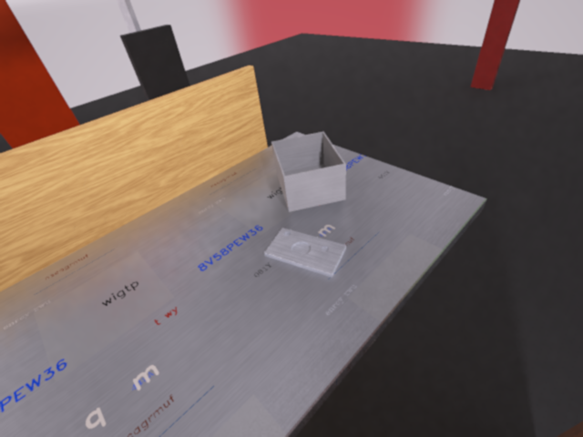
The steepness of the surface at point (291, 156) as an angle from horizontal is 90 degrees.
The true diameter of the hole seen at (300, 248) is 1.3 in.
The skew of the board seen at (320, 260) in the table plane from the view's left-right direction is 27 degrees.
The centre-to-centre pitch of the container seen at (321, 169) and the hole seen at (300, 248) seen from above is 7.6 in.
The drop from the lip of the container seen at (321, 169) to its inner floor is 3.1 in.
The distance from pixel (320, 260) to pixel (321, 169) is 6.7 in.
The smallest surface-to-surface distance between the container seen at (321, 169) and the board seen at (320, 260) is 2.1 in.
